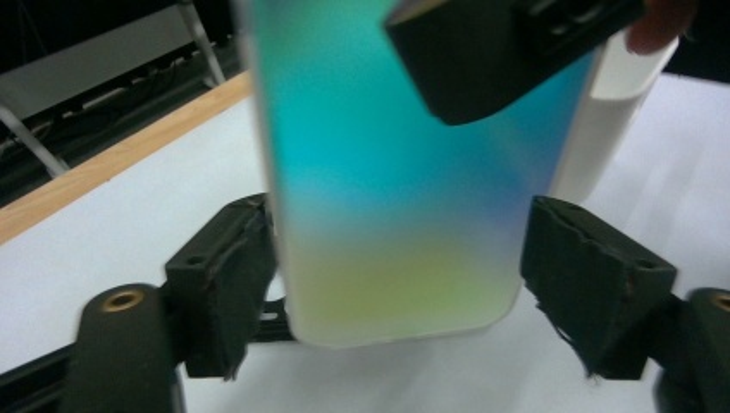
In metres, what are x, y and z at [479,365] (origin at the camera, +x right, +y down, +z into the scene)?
(0.061, 0.085, 0.200)

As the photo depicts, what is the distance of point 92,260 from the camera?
0.286 m

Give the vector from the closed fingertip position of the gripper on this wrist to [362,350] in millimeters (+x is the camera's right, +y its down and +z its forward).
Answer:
(-11, 74, 100)

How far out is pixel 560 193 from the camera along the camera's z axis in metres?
0.249

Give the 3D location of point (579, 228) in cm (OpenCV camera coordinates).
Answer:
(4.6, 0.4, 8.0)

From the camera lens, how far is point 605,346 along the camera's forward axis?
72 millimetres

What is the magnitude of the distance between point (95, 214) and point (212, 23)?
6.878ft

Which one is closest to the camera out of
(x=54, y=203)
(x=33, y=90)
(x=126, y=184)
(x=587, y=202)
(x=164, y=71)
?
(x=587, y=202)

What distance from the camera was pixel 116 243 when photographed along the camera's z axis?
29.6cm

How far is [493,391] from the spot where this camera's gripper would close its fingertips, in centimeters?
12.9

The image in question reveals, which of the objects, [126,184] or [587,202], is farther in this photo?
[126,184]

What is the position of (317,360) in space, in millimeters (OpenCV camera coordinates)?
(-27, 87, 212)

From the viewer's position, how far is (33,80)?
1278 mm

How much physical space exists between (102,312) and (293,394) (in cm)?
16.2

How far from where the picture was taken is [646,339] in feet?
0.231

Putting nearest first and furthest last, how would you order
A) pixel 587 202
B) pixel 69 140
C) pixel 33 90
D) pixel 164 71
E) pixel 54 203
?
pixel 587 202 → pixel 54 203 → pixel 33 90 → pixel 69 140 → pixel 164 71

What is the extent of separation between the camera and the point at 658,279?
0.215ft

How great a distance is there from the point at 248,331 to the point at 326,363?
0.140 metres

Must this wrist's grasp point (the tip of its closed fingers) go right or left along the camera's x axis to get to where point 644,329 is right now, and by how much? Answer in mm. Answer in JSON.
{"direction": "right", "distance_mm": 43}

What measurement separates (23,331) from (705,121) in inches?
21.27

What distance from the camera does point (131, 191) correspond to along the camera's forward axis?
0.339 m

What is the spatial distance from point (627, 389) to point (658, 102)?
27.4cm

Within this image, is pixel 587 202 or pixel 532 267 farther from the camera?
pixel 587 202

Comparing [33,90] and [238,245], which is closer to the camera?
[238,245]

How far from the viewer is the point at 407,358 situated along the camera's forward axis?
0.207 metres

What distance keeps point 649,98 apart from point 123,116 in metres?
2.001

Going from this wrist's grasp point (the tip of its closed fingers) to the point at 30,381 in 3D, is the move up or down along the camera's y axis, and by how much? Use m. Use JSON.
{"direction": "down", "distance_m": 0.020}
